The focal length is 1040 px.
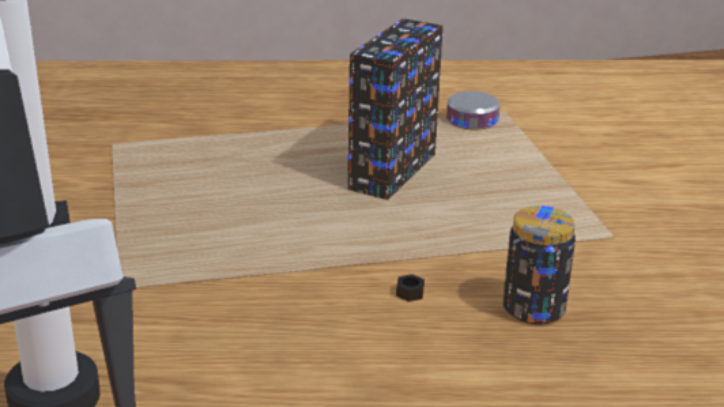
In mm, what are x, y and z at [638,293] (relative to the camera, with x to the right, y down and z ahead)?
(333, 108, 1271)

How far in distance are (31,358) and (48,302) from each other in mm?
588

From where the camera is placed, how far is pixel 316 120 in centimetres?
169.6

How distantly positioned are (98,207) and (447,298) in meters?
0.511

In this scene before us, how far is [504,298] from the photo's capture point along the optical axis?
122.3 centimetres

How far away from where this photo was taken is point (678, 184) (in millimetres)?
1522

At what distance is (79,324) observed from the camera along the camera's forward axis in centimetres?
118.6

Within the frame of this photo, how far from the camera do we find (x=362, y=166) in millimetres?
1451

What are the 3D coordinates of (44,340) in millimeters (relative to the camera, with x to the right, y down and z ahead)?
(-309, 134, 998)

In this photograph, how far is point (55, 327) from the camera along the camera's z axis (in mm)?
998

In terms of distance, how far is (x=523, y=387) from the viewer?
1109mm

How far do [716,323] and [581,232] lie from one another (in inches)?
9.08

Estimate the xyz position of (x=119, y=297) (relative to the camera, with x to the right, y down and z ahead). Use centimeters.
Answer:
(-11.5, 4.5, 48.8)

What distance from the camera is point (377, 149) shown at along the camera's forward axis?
1426mm

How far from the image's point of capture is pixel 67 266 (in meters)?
0.463
